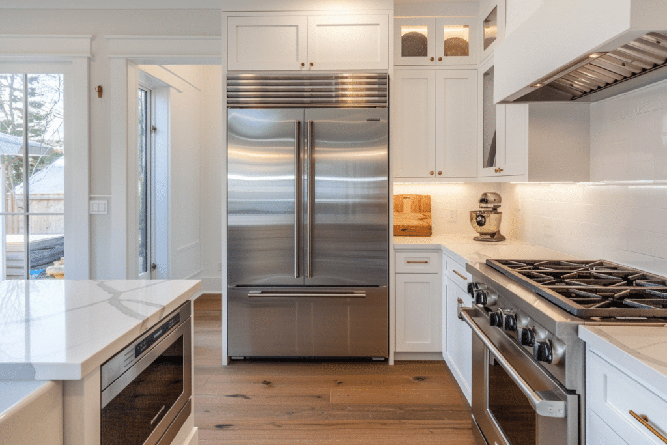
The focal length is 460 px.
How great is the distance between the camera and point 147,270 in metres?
4.62

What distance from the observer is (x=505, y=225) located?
3531 millimetres

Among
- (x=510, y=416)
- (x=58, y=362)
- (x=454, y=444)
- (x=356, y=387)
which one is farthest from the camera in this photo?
(x=356, y=387)

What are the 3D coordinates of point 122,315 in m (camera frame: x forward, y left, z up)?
(1.36, 0.63, -0.27)

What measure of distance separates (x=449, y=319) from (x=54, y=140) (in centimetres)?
315

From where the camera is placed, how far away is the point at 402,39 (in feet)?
11.0

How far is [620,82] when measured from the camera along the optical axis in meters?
1.89

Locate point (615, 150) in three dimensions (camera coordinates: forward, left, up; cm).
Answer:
(214, -132, 34)

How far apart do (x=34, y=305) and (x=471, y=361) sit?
6.05 ft

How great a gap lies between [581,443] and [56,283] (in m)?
1.91

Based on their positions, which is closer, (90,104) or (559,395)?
(559,395)

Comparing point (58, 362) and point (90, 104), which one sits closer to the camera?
point (58, 362)

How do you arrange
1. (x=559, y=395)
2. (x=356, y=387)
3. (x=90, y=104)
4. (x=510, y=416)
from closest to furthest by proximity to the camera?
(x=559, y=395), (x=510, y=416), (x=356, y=387), (x=90, y=104)

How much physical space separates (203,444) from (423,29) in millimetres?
3021

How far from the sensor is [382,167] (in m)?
3.12

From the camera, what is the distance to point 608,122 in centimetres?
220

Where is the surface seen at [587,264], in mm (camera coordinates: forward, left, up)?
(2104, -1162, -191)

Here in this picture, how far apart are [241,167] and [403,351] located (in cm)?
171

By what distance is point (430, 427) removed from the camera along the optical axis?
93.4 inches

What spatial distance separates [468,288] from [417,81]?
1.78 metres

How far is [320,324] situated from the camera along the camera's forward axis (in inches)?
125

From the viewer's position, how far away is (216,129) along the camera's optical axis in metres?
5.41
